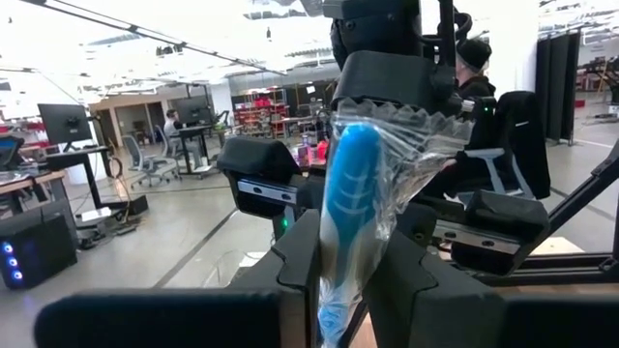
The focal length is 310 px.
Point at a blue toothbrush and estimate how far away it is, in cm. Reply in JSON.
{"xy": [349, 214], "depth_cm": 7.8}
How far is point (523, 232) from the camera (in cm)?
16.0
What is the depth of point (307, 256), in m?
0.072
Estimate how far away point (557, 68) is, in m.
4.747
